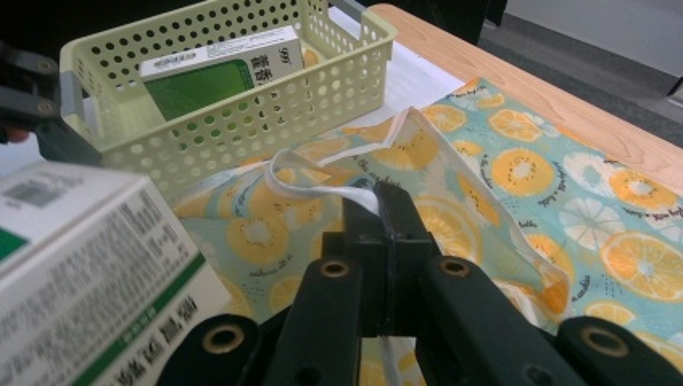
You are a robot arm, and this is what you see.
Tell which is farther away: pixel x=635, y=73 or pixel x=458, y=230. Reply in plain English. Pixel x=635, y=73 is more distant.
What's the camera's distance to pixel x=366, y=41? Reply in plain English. Roughly 374 millimeters from the viewpoint.
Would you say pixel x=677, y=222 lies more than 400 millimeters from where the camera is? No
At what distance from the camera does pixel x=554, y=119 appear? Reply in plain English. Close to 381 millimeters.
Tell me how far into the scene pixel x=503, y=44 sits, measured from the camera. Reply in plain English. Around 1625 millimeters.
